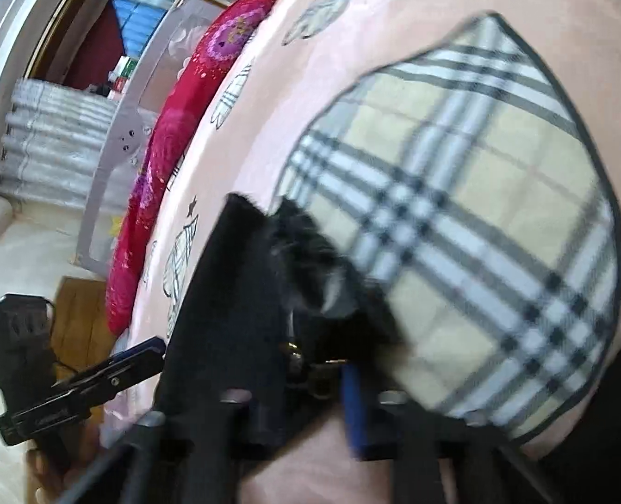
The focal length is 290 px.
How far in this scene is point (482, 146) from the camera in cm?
9.5

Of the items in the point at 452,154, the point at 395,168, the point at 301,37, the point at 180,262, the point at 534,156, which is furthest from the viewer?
the point at 180,262

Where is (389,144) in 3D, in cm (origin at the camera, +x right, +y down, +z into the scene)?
(3.9, -5.4, 13.1)

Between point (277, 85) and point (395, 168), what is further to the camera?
point (277, 85)

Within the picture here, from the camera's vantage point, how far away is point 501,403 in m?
0.071

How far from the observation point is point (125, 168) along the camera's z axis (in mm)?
1490

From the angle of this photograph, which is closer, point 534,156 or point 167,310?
point 534,156

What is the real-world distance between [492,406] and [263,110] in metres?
0.351

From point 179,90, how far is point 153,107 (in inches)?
33.23

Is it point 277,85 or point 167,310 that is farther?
point 167,310

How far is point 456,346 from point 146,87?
1889mm

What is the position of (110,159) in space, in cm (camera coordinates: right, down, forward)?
(-125.4, -60.6, 140.3)

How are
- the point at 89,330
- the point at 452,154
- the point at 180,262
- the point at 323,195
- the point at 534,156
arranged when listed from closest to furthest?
1. the point at 534,156
2. the point at 452,154
3. the point at 323,195
4. the point at 180,262
5. the point at 89,330

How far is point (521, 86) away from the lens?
3.20 inches

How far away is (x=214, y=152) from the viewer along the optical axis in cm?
49.0

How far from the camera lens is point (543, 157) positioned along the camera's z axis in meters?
0.076

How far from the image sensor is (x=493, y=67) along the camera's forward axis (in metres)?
0.090

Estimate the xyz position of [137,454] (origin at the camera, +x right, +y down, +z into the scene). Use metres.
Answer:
(-0.045, 0.051, 0.049)

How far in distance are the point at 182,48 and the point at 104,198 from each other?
107.4 cm

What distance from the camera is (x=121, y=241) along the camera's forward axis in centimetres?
110.4

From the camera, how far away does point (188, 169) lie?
68.4cm

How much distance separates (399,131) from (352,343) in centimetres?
10.2

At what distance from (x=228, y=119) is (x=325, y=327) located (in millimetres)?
509
